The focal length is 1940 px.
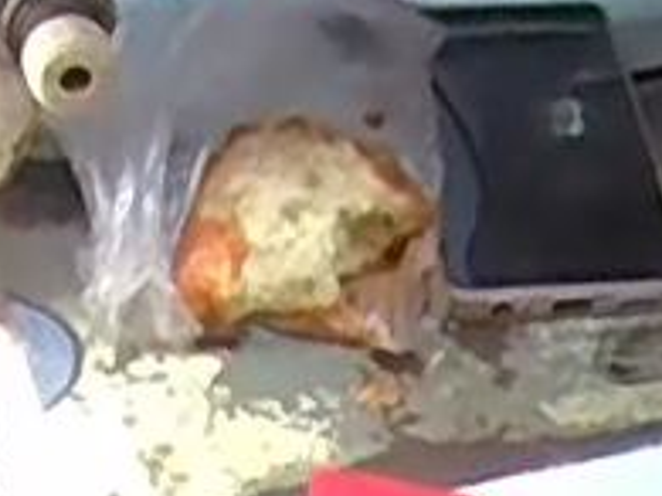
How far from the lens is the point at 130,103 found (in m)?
0.521

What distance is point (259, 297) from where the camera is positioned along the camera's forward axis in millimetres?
541

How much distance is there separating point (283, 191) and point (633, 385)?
0.111 meters

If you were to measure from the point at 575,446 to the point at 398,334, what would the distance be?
0.058 m

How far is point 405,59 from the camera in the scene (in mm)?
580

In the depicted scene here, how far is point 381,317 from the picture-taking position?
53.9cm

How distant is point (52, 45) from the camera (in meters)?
0.424

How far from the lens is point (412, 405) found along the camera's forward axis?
0.523m

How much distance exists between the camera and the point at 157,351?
54.1 cm

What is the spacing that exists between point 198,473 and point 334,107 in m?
0.135

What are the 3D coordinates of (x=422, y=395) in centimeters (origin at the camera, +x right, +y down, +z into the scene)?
(2.5, 4.0, 52.7)

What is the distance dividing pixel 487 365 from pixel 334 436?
0.053m

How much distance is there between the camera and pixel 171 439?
1.682 feet

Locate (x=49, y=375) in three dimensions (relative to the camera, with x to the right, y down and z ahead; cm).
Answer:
(-7.7, 3.5, 53.6)

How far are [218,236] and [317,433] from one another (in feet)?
0.194

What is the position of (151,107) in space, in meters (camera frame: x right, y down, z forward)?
(-0.048, -0.037, 0.520)

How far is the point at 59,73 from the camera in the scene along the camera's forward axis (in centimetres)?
42.6
